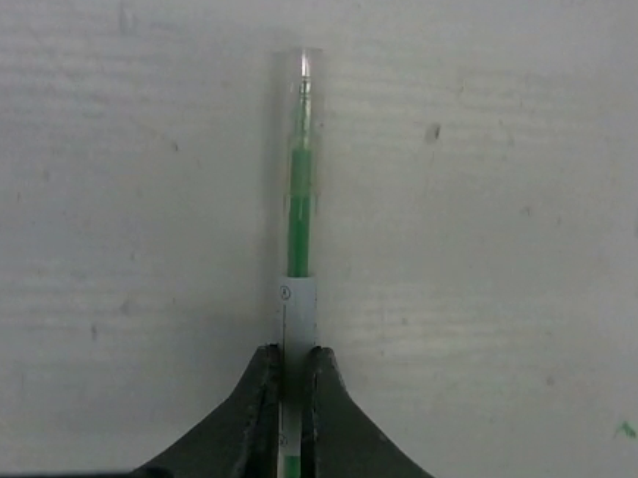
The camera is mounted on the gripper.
the green pen @ column 298, row 198 distance from lens (m):
0.145
sensor-to-pixel column 563, row 301 distance (m):
0.161
real distance the green pen @ column 298, row 198 to pixel column 521, row 329 (m):
0.075
pixel column 563, row 301 distance from pixel column 602, row 447 (m):
0.052
